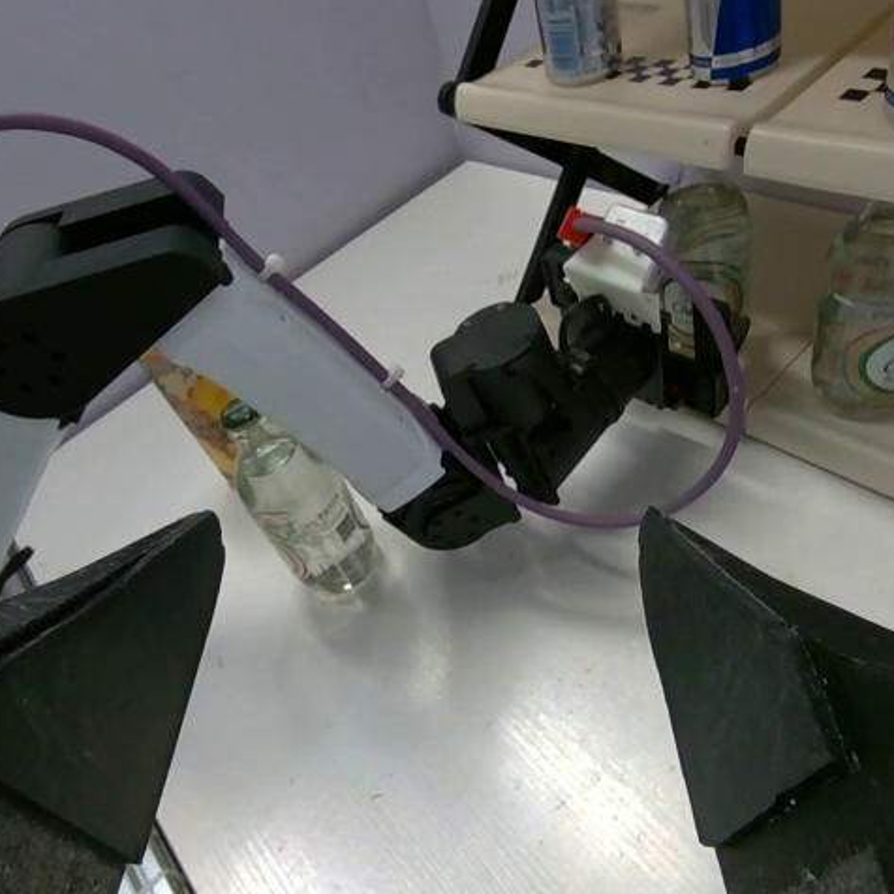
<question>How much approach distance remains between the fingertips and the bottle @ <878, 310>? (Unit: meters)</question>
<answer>0.248m</answer>
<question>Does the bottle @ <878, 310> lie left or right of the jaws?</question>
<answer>right</answer>
